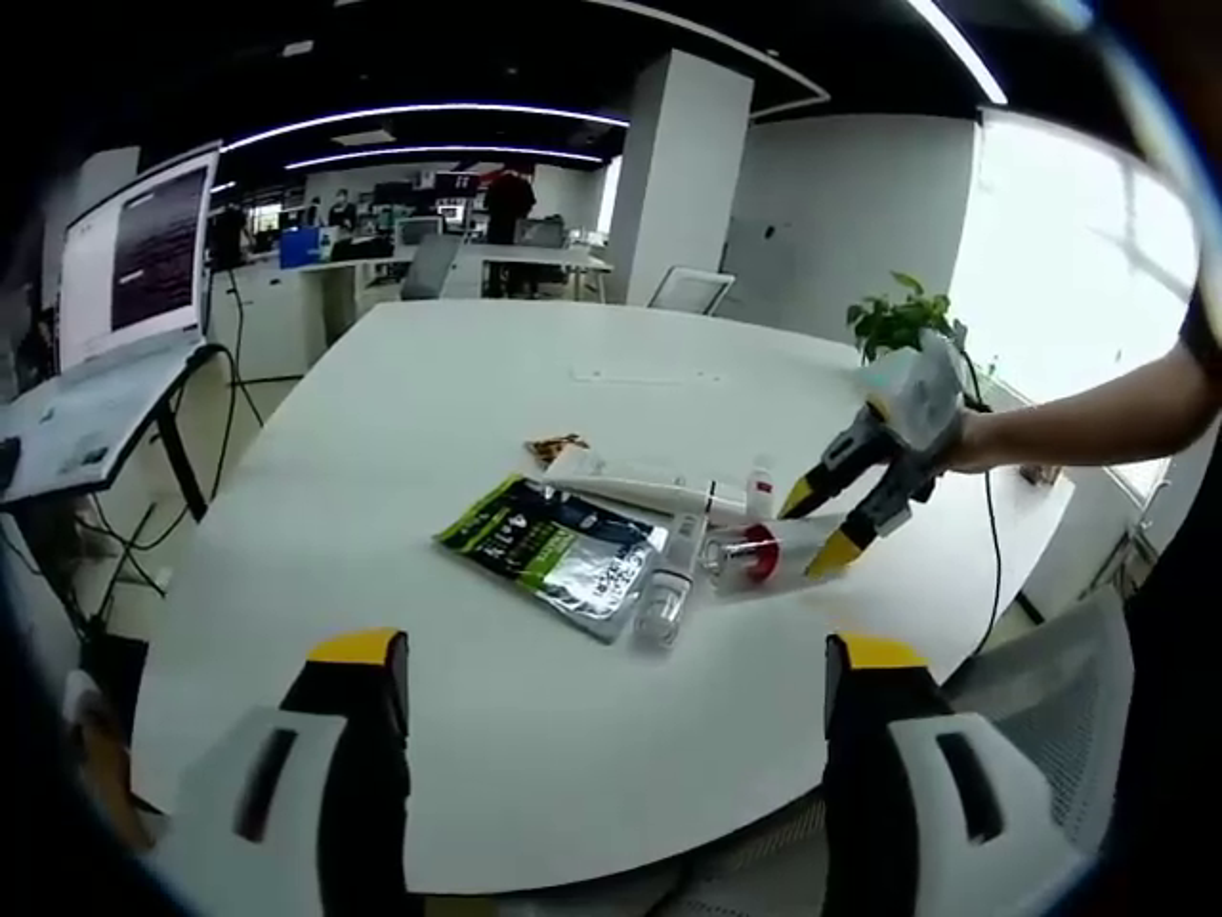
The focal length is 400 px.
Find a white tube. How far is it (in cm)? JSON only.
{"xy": [579, 469], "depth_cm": 38.9}
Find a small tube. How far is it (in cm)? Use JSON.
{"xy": [669, 591], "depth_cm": 26.0}
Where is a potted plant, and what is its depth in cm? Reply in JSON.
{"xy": [884, 325], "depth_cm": 85.5}
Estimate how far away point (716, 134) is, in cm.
222.6
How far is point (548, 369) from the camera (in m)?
0.63
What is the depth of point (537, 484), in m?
0.38
